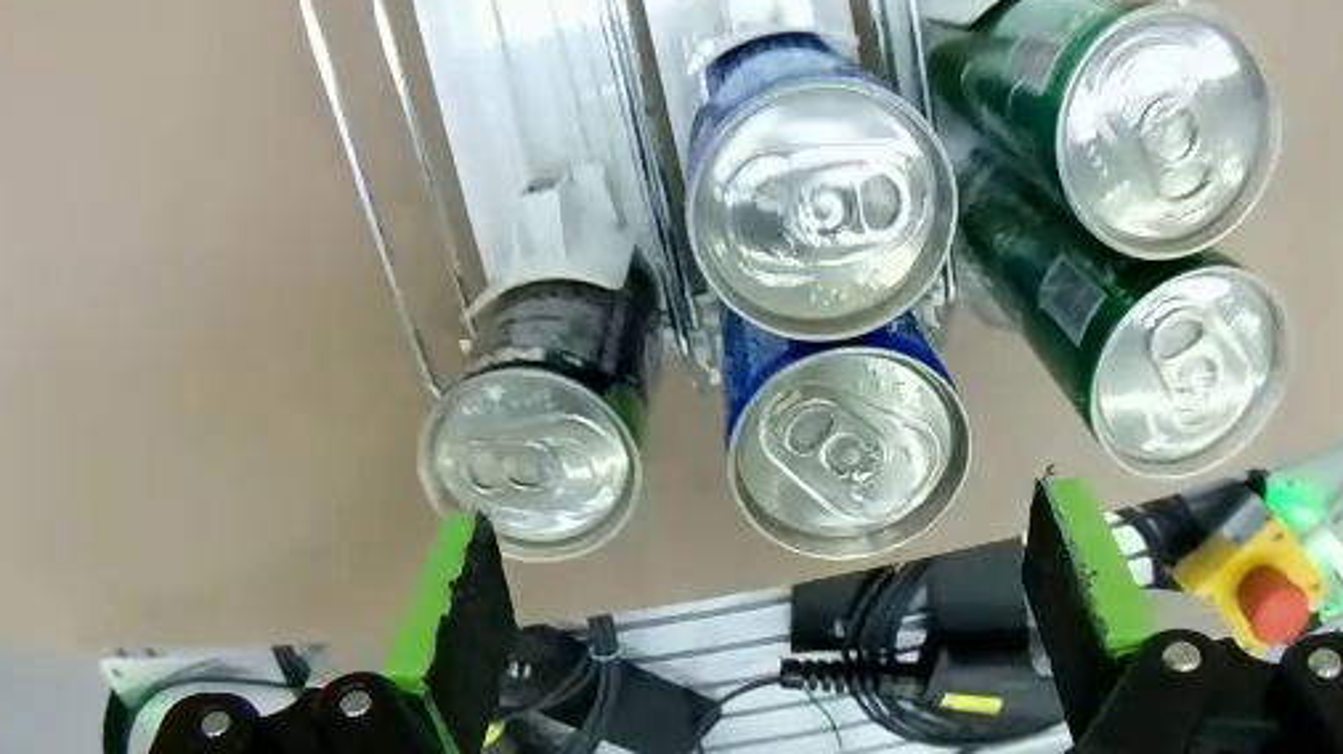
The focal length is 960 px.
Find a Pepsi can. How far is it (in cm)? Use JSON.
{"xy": [848, 452], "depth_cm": 19.5}
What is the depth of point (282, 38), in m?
0.308
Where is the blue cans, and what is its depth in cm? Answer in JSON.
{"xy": [821, 205], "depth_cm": 17.8}
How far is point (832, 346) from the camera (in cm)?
18.8
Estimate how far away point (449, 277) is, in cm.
33.6
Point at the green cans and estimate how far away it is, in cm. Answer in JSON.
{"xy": [1131, 126], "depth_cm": 17.3}
